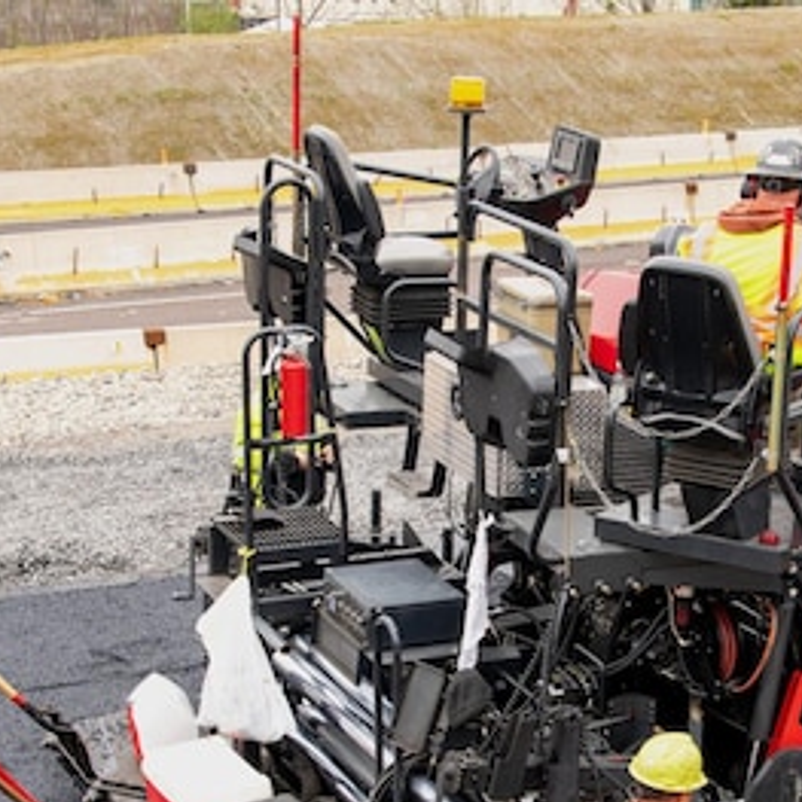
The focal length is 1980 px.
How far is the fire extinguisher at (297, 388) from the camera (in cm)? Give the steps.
Opposite edges: (293, 348), (296, 439)
True size: about 33.4 cm
Size in the image = sqrt((296 - 293)^2 + (439 - 348)^2) = 91 px
Depth = focal length * true size / size in the image = 1980 * 33.4 / 91 = 726.7 cm
